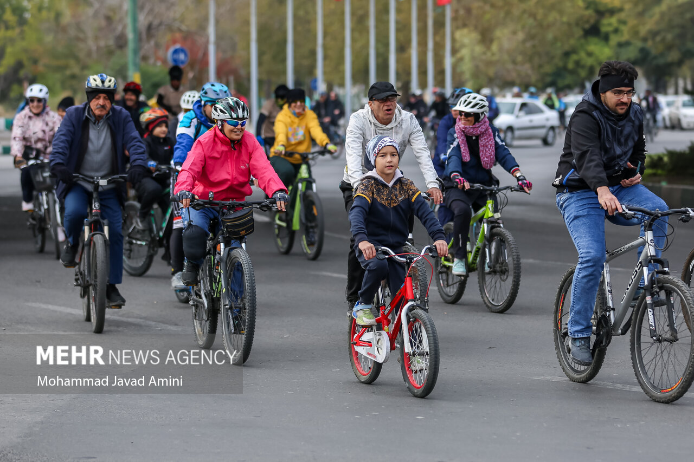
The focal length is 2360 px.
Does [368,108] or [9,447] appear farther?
[368,108]

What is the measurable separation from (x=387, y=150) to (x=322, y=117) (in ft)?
197

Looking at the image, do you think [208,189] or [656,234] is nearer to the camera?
[656,234]

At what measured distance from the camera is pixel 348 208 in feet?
52.4

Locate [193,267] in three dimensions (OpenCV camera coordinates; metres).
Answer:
(-1.06, 0.26, 16.31)

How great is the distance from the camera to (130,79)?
167 ft

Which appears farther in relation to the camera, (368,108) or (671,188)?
(671,188)

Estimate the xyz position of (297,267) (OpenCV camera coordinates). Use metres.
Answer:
(-0.53, 0.39, 25.05)

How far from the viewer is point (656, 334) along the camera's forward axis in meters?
12.5

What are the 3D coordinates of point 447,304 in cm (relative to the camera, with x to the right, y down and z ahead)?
(87, 64, 2045)

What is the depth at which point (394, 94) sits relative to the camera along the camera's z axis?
648 inches

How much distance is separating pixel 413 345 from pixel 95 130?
232 inches

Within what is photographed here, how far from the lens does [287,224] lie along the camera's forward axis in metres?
26.8

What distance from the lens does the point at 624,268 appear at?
23.7 metres

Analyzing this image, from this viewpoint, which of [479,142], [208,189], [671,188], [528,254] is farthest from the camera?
[671,188]

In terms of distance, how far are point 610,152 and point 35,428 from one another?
374 centimetres

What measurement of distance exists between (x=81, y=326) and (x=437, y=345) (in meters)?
6.04

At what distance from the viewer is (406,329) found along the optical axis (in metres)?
13.0

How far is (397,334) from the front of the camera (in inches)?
532

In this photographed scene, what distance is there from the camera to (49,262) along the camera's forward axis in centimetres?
2578

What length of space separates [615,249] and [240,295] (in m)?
2.64

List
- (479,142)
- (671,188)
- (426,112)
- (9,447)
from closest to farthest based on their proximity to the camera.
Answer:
(9,447) → (479,142) → (671,188) → (426,112)

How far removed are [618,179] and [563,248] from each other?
1467cm
